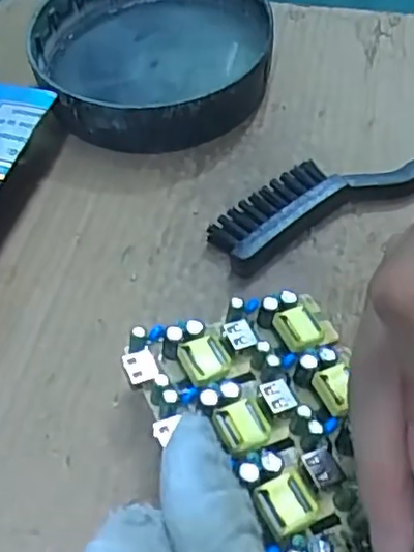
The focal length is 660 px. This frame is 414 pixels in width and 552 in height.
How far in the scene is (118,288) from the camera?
0.985 ft

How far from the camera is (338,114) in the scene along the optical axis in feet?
1.165

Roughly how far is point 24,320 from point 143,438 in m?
0.077

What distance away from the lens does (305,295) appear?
0.290 meters

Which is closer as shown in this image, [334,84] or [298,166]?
[298,166]

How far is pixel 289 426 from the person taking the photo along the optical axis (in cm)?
24.5

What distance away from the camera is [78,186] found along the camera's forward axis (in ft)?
1.097

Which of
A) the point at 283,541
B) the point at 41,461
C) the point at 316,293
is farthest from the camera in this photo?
the point at 316,293

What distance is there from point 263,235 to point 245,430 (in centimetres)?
9.4

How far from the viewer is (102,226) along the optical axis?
1.047ft

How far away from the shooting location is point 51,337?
0.286 m

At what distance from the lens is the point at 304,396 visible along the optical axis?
0.846 feet

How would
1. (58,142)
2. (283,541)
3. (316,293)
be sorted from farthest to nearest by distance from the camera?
(58,142) > (316,293) > (283,541)

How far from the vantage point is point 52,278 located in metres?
0.305

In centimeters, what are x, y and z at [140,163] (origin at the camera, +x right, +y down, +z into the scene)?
(-3.5, -6.0, 34.6)

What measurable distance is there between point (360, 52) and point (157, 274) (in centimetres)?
18.9

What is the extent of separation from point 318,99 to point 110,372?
0.626 feet

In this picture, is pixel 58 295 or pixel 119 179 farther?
pixel 119 179

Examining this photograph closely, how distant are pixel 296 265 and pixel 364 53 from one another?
158mm

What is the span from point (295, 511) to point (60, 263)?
0.521 feet

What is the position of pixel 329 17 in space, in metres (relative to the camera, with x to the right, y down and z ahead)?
(0.076, -0.160, 0.401)

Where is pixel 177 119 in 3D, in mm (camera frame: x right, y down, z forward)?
(-15, -78, 325)

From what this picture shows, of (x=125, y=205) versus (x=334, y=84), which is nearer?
(x=125, y=205)
